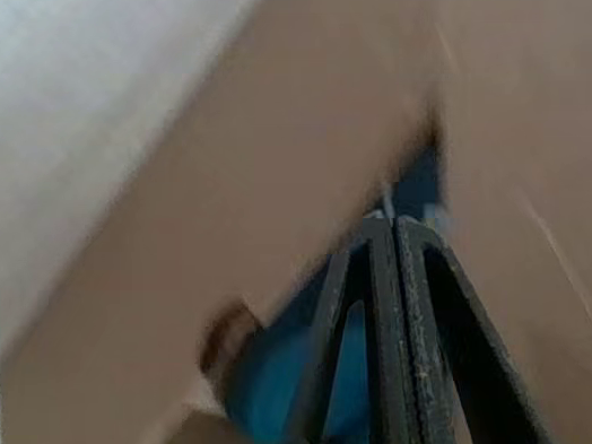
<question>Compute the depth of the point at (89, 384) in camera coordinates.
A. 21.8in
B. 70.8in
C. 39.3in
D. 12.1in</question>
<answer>D.</answer>
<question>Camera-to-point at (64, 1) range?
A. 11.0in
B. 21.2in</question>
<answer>A.</answer>
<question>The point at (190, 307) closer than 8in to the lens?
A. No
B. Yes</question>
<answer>A.</answer>
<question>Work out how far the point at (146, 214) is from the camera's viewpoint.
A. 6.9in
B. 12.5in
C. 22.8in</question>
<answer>B.</answer>
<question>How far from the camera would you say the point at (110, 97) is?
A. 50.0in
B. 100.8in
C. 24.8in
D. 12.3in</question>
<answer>D.</answer>
